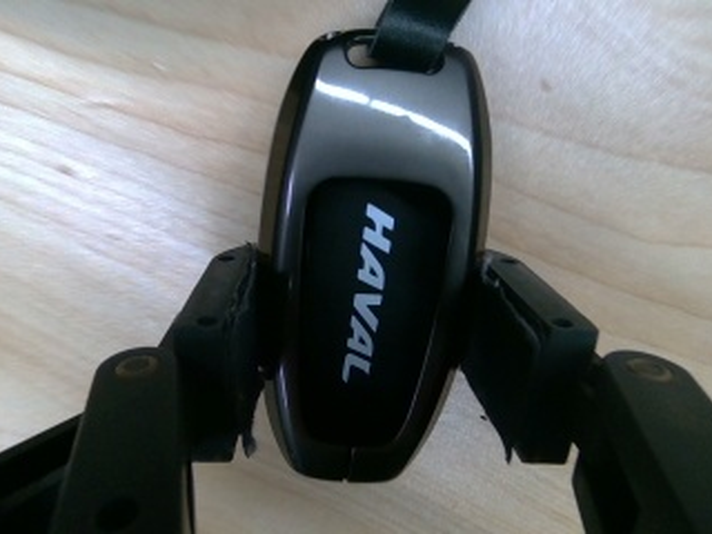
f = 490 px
Sanity check: how long is the glossy Haval key fob really? Measure in centimeters. Digits only. Answer: 7.2
How much jaw opening does the glossy Haval key fob require? Measure in centimeters. Digits only. Answer: 3.5
Estimate the distance from the camera to the glossy Haval key fob. Measure in centimeters. Digits only. Answer: 7.6
